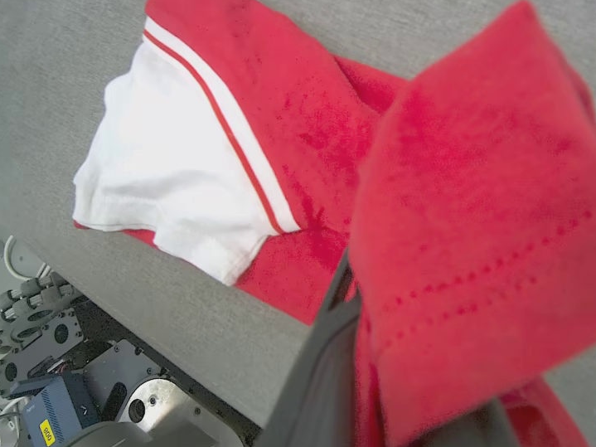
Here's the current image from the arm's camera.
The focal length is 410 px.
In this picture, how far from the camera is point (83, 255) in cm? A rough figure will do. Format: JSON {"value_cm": 31}
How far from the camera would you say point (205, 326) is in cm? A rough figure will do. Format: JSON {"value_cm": 26}
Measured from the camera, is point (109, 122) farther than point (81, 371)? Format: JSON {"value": false}
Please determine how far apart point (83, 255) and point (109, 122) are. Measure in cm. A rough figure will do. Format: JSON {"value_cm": 10}
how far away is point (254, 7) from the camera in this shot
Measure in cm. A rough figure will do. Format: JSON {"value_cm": 24}
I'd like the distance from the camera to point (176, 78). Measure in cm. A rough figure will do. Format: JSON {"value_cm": 25}
